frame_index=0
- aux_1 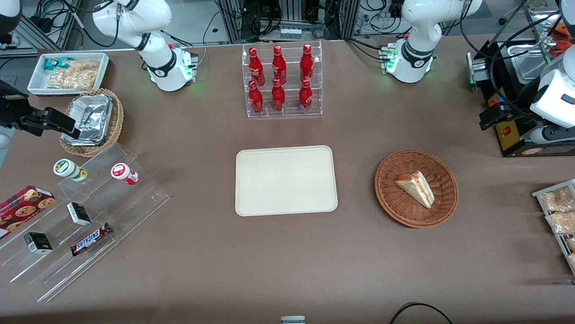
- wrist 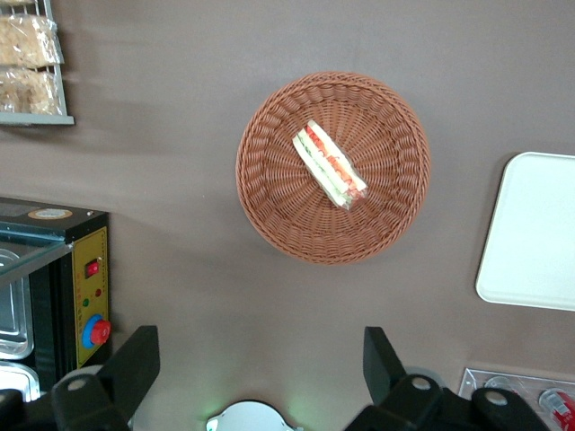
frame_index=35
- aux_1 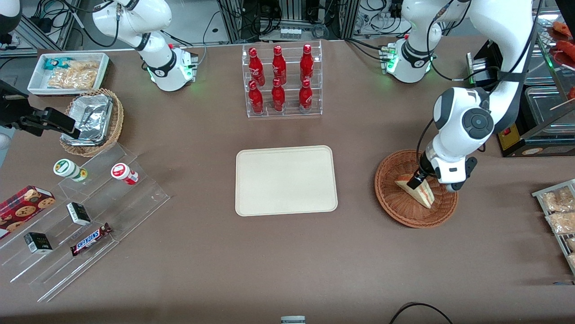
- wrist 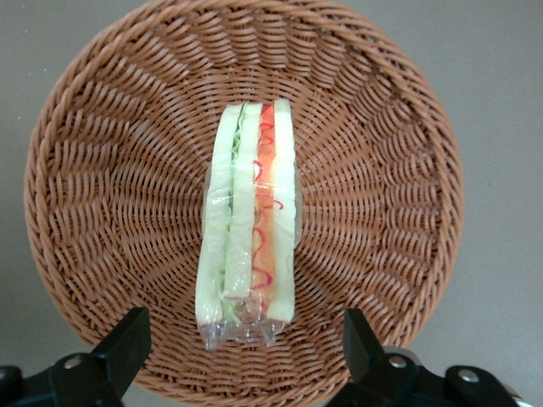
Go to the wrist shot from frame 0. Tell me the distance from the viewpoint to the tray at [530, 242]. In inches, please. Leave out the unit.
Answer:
23.3
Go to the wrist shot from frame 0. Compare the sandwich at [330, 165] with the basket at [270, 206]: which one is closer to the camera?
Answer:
sandwich
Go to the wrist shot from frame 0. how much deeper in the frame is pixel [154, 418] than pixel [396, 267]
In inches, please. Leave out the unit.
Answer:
4.7
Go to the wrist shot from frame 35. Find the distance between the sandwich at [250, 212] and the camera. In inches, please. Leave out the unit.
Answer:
6.7
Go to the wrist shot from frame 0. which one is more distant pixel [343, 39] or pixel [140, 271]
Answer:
pixel [140, 271]
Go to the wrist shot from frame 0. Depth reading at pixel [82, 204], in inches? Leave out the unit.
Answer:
24.5
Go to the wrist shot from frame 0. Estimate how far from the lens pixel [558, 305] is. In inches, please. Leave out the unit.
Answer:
24.3
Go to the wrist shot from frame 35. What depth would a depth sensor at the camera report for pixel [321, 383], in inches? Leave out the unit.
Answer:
9.5
